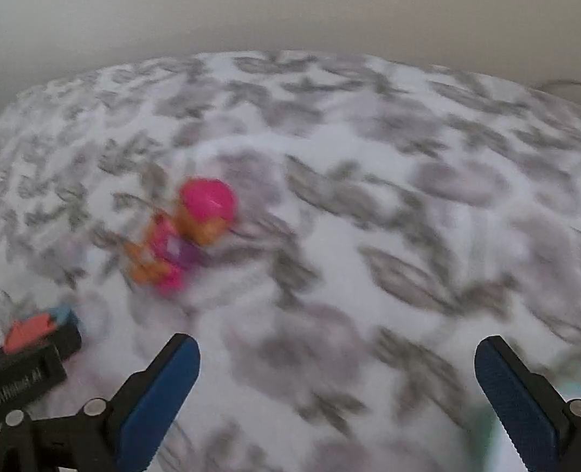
Query: What is the distance between the camera and the surface at column 101, row 173, in cm? Just the number.
Result: 28.3
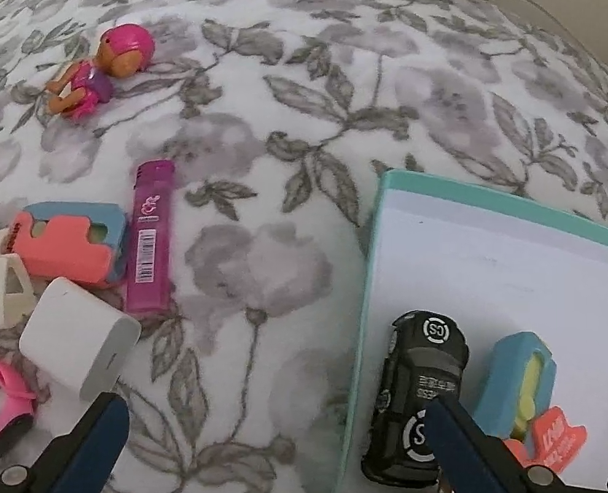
Query: What is the distance between the camera and the surface at column 492, row 371, in cm? Just the number.
Result: 13.1
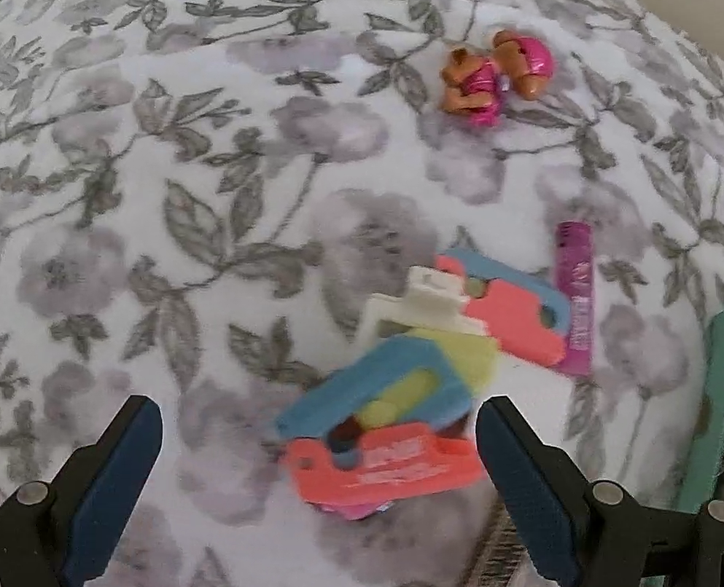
Query: What is the distance between the camera and the surface at column 9, row 428, in cm? Just the number.
Result: 17.9
